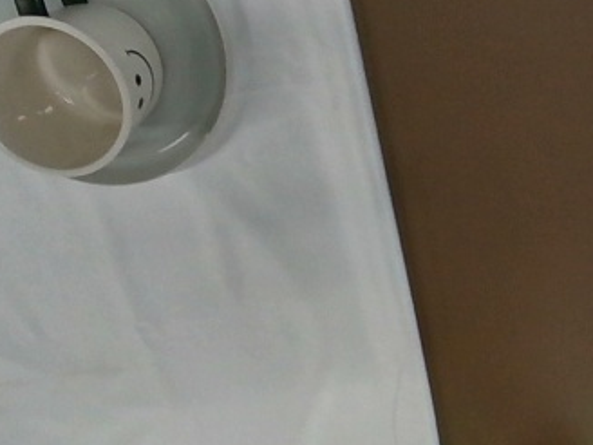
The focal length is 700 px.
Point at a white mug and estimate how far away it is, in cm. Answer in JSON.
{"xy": [64, 82], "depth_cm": 49.3}
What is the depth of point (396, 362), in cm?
60.3
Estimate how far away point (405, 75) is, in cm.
49.5
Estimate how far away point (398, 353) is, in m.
0.60
